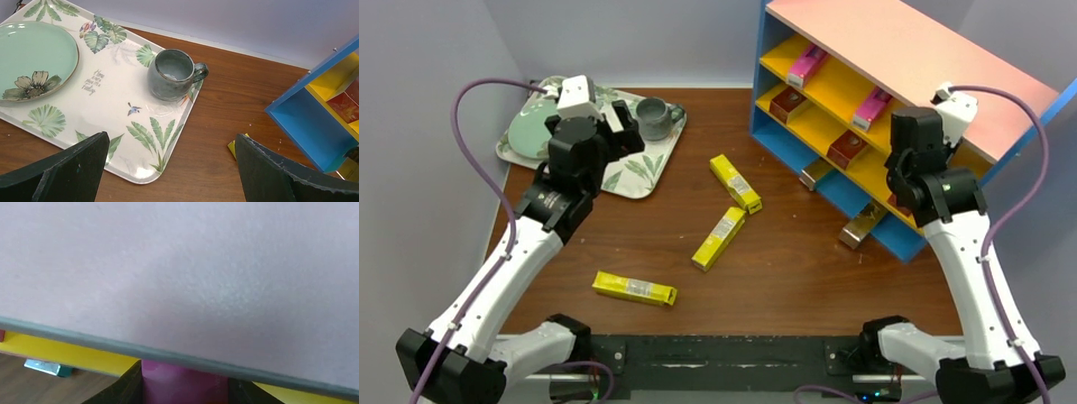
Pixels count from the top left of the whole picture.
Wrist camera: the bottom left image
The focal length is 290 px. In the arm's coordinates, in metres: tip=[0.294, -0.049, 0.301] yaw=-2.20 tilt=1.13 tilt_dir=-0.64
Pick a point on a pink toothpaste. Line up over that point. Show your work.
Pink toothpaste: pixel (182, 393)
Spot straight below the gripper: (186, 392)
Error right in the image ≈ -0.001 m
Error up in the image ≈ -0.016 m
Image right, in the arm's axes = (cos(yaw), sin(yaw)) = (cos(-2.20), sin(-2.20)) = (-0.589, -0.808)
Image up, in the arm's axes = (-sin(yaw), cos(yaw)) = (0.808, -0.589)
Move = error right · image right + error up · image up = -0.001 · (-0.589, -0.808) + (-0.016) · (0.808, -0.589) = (-0.012, 0.010) m
Target = tip + move = (0.294, -0.049) + (-0.012, 0.010) = (0.282, -0.039) m
Length of the move = √((-0.012)² + 0.010²) = 0.016 m
Already lined up (within 0.02 m)? 0.016 < 0.02, so yes
